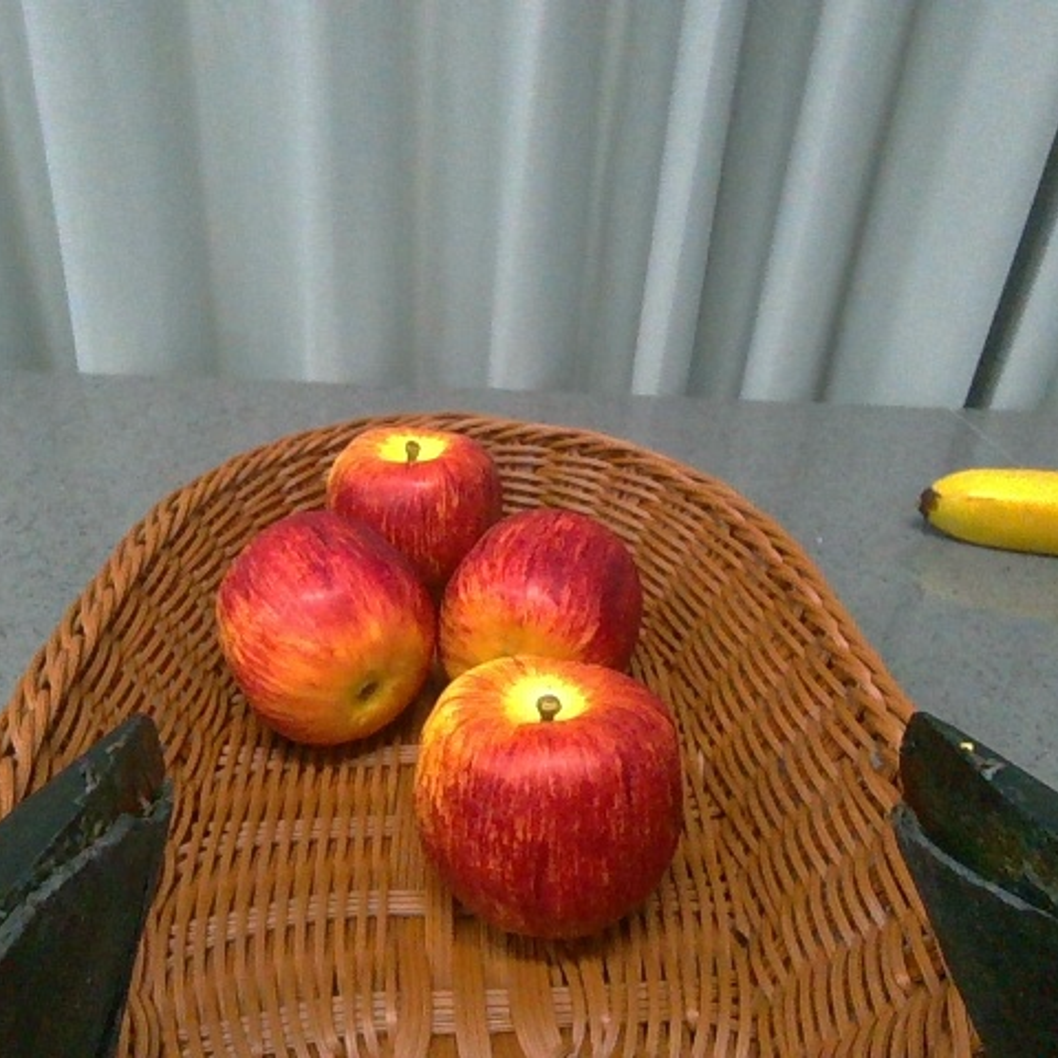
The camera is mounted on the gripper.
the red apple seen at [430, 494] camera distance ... 13 in
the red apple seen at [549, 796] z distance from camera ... 8 in
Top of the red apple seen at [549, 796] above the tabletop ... 3 in
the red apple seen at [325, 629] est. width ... 3 in
